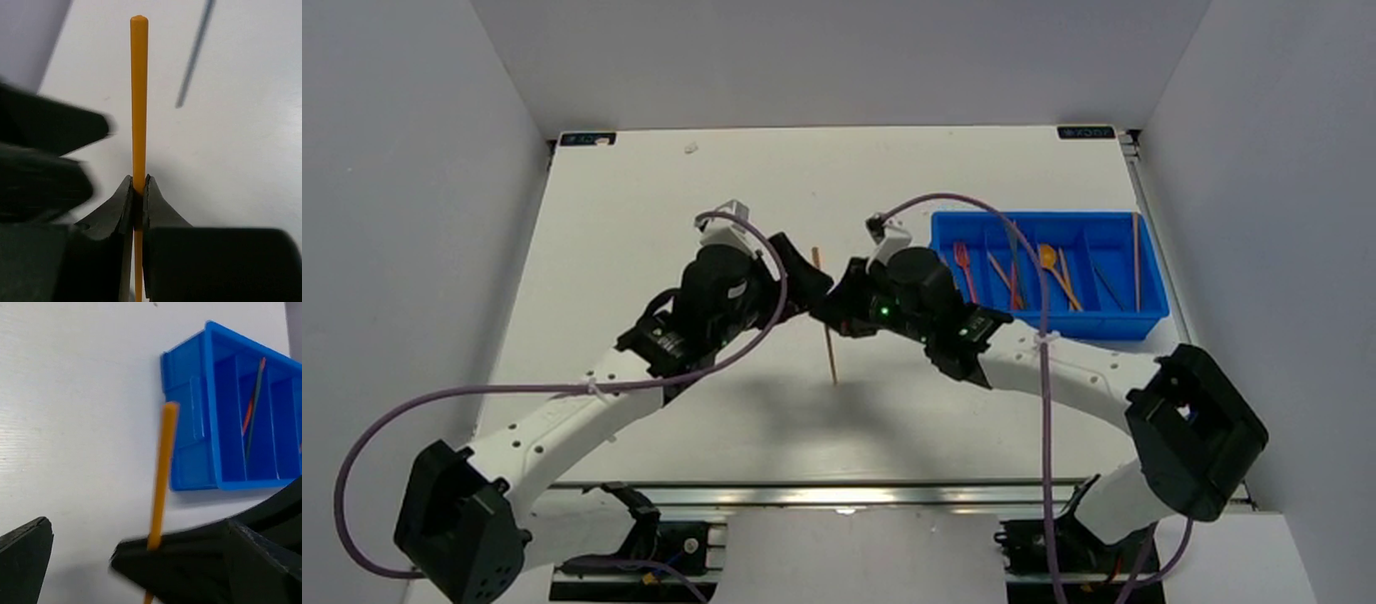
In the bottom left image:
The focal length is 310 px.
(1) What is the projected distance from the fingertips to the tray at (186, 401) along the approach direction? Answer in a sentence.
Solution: Ignoring sideways offset, the tray at (186, 401) is ahead of the fingertips along the approach axis by 0.249 metres.
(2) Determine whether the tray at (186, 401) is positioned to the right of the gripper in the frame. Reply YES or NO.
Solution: YES
